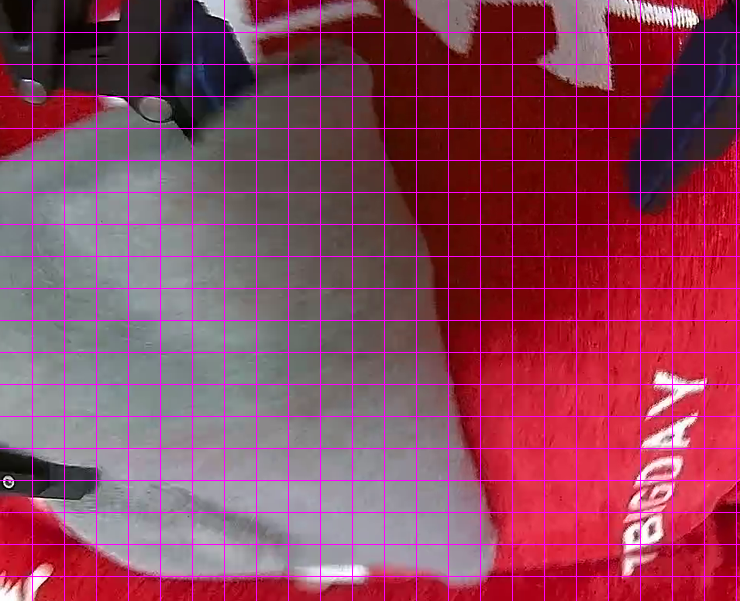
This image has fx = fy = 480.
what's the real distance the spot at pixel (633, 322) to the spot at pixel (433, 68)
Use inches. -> 5.1 inches.
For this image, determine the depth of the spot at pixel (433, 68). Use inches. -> 5.3 inches.
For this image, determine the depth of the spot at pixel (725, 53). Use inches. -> 2.2 inches.
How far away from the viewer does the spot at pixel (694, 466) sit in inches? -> 9.5 inches.
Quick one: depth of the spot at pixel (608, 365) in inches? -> 7.6 inches.
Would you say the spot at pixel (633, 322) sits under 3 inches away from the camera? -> No.
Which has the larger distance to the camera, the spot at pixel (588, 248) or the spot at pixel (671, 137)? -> The spot at pixel (588, 248).
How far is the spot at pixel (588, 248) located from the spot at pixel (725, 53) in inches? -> 4.4 inches.
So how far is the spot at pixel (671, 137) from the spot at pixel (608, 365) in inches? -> 5.5 inches.
